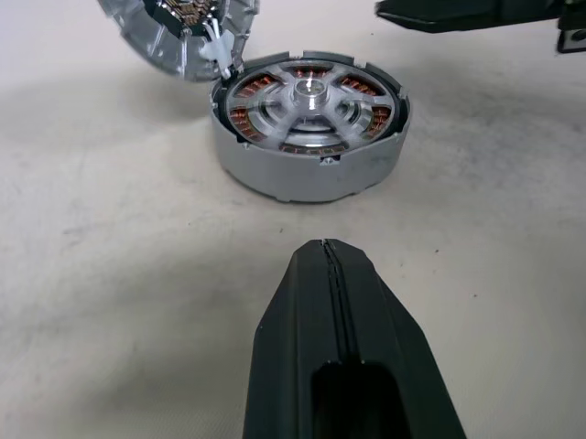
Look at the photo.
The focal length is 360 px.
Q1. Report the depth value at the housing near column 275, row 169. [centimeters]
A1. 15.0 cm

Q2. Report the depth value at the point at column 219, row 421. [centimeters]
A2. 10.6 cm

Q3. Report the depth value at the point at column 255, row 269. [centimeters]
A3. 14.1 cm

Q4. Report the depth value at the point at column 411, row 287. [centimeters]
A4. 13.6 cm

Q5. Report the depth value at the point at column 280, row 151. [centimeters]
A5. 14.9 cm

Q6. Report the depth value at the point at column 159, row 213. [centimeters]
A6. 15.8 cm

